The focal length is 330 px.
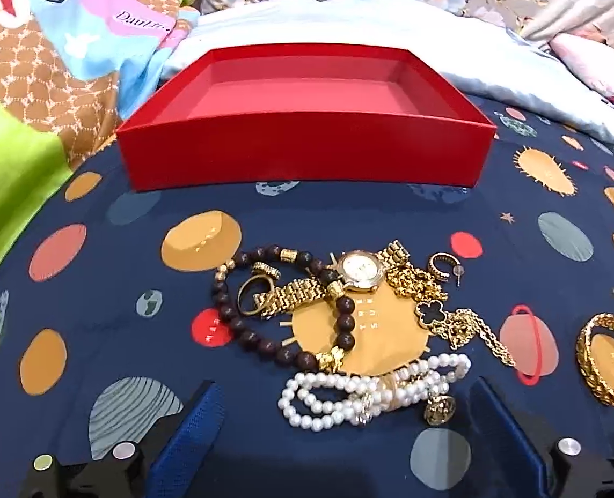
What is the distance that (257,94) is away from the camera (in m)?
0.33

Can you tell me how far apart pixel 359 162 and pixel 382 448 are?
159mm

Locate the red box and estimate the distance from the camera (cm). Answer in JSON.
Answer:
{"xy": [302, 121], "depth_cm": 17.7}

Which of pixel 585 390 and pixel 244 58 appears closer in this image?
pixel 585 390

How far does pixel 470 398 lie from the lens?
0.10 m

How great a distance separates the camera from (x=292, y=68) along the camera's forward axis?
0.36 m

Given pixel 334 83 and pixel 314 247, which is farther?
pixel 334 83

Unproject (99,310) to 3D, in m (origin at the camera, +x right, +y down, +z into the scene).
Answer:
(-0.105, 0.027, 0.140)

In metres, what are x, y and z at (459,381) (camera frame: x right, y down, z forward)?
(0.061, 0.053, 0.114)

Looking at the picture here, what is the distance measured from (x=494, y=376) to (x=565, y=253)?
0.380ft

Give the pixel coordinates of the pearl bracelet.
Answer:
(372, 395)

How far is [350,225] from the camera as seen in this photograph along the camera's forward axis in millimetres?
179

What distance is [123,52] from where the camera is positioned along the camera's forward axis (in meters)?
0.32

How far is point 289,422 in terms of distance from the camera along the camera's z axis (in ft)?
0.35

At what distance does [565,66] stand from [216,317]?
1287mm

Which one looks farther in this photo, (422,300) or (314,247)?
(314,247)

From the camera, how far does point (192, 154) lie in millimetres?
191

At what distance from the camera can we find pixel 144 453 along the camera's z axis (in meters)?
0.07

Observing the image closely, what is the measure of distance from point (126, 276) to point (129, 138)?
88 millimetres
